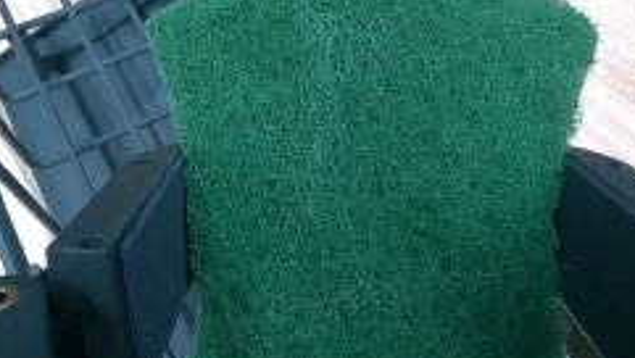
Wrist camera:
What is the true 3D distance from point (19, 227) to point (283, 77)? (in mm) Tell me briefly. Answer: The estimated distance from point (283, 77) to point (19, 227) is 166 millimetres.
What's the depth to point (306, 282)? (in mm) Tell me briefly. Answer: The camera sees point (306, 282) at a depth of 84 millimetres.
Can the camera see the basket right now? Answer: yes
